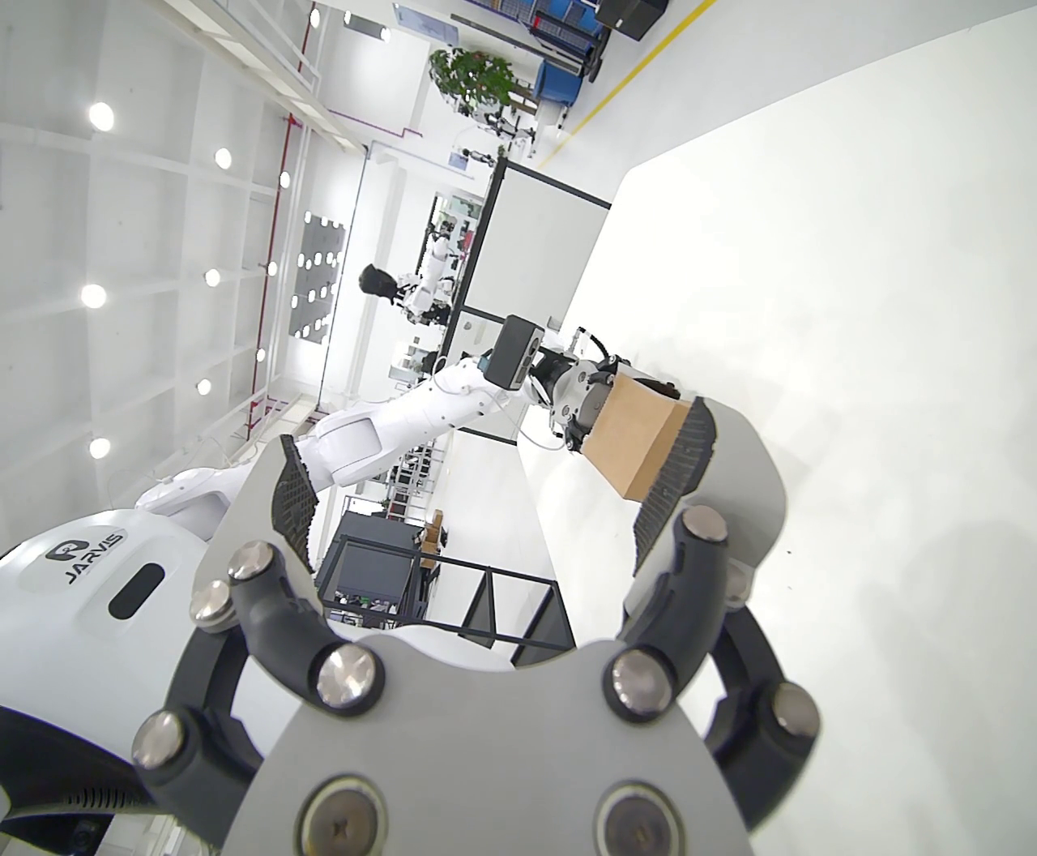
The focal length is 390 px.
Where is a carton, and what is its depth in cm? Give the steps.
Position in the image: (629, 441)
Opposite edges: (608, 483), (653, 390)
Apparent span = sqrt((653 - 608)**2 + (483 - 390)**2) = 103 px
Physical span ~ 8.0 cm
Distance from the camera = focal length * physical span / apparent span = 390 * 8.0 / 103 = 30.3 cm
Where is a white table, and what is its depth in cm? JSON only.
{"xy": [812, 243], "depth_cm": 27.6}
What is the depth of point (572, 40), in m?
3.525
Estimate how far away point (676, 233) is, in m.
0.483
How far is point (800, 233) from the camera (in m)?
0.289
